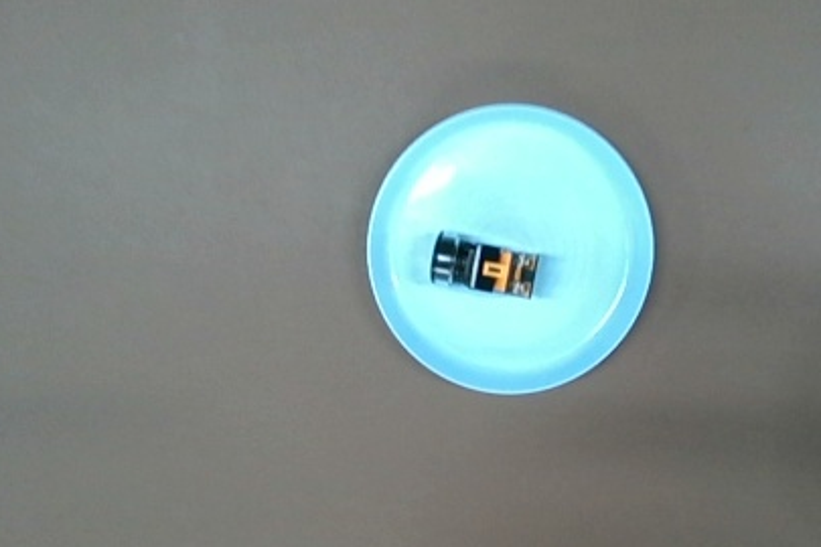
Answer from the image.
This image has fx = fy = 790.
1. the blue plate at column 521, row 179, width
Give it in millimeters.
187 mm
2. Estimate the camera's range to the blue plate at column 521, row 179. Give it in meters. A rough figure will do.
0.51 m
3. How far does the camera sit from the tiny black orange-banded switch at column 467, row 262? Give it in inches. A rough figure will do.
20 in
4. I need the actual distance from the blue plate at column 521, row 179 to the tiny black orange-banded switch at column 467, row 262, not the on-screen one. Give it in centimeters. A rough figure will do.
7 cm
